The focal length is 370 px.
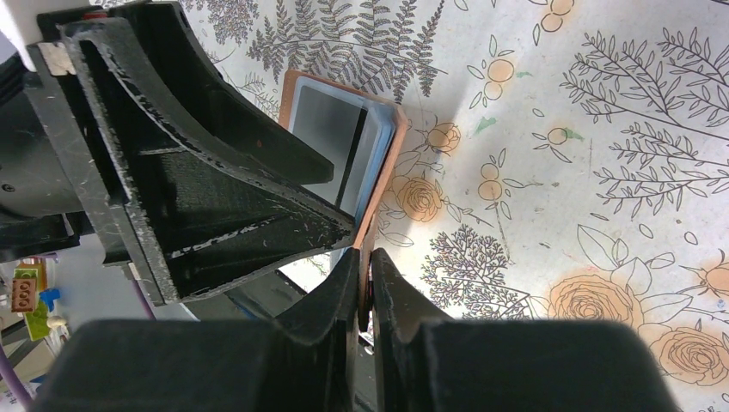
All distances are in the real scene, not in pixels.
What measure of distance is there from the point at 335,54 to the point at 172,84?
10.4cm

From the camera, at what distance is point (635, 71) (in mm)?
156

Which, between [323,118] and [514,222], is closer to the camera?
[514,222]

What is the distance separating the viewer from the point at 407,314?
81 mm

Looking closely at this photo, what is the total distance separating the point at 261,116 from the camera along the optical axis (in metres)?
0.20

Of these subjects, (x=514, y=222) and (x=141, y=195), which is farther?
(x=514, y=222)

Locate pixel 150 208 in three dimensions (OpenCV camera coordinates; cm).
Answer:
(-7.7, -0.1, 13.1)

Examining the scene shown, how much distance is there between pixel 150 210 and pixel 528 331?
13.5 cm

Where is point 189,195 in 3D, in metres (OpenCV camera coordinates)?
(-0.069, -0.006, 0.143)

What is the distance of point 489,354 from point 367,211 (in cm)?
13.4

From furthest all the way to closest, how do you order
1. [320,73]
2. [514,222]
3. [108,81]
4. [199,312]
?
[199,312]
[320,73]
[514,222]
[108,81]

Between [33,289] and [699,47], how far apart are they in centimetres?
93.4

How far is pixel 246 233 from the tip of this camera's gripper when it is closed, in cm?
5.2

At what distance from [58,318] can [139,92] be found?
0.78 metres

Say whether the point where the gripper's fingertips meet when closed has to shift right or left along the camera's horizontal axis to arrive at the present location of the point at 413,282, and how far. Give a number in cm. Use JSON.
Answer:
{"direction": "right", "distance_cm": 3.0}

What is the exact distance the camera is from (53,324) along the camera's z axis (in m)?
0.67

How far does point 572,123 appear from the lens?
17.2 cm

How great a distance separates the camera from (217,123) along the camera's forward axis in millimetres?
188

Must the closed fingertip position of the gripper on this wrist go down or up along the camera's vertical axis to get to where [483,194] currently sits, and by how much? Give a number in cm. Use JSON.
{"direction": "up", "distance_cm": 2.7}

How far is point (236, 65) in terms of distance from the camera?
29.1 centimetres

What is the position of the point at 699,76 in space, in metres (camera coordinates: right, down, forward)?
(0.131, -0.053, 0.145)

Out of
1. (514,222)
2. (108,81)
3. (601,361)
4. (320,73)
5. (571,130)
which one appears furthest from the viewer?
(320,73)

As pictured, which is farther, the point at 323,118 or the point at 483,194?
the point at 323,118

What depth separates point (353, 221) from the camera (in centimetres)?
17.4

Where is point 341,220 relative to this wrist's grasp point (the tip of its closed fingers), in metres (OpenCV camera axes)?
(-0.011, -0.014, 0.018)

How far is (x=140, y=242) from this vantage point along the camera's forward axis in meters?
0.13

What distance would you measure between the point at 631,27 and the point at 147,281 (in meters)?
0.22
